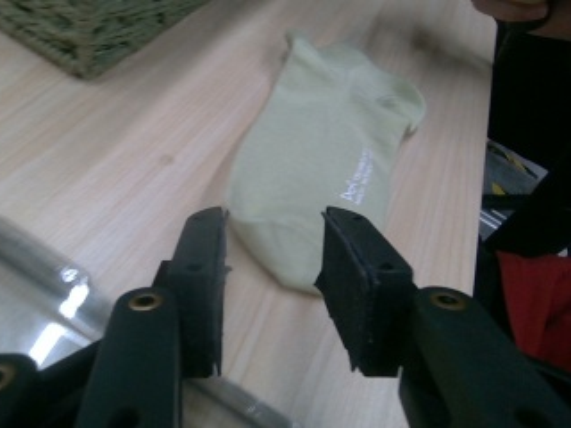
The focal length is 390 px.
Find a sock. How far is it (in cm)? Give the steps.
Location: (322, 152)
Edge pixels: (248, 132), (388, 198)
Span in the image = √((388 − 248)² + (198 − 132)²) = 155 px
Actual span ≈ 7.9 cm
Depth = focal length × actual span / span in the image = 390 × 7.9 / 155 = 19.9 cm
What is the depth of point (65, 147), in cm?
15.3
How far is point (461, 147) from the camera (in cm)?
24.5
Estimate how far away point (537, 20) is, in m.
0.25
